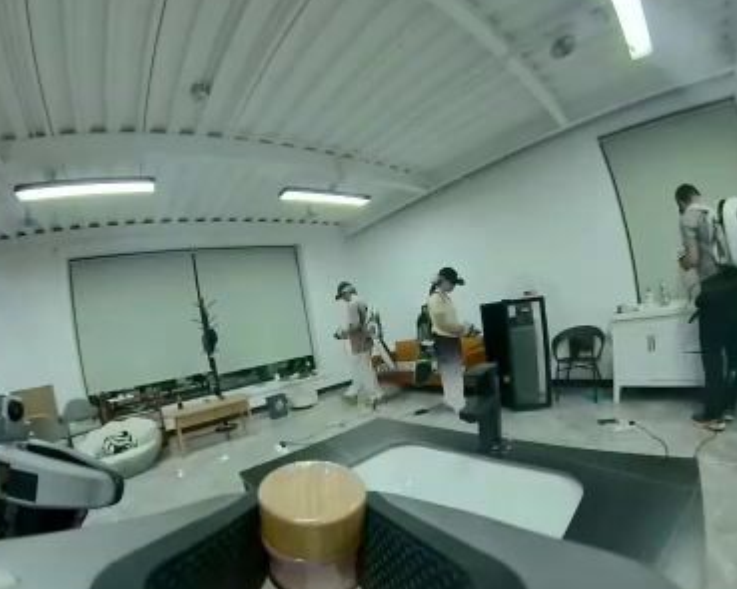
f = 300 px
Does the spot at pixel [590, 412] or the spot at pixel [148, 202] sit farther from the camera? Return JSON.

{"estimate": "spot at pixel [148, 202]"}

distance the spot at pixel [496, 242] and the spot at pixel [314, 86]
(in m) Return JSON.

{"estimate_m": 2.63}

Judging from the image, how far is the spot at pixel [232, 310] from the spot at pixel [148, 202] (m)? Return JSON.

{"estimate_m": 1.90}

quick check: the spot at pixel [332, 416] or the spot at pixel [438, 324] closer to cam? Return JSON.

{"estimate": "spot at pixel [438, 324]"}

